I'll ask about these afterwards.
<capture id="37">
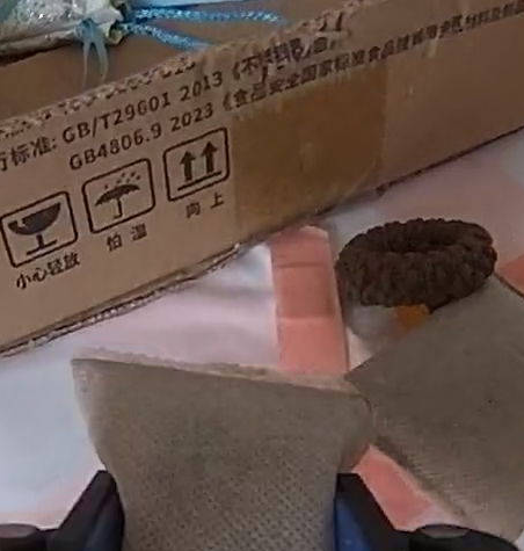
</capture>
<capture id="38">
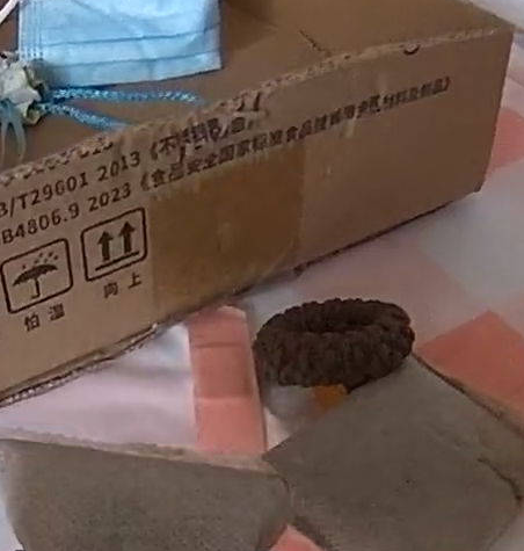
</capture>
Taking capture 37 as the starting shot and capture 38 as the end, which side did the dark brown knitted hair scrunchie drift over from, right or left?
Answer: Right
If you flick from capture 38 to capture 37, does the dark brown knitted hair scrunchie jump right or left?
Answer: Right
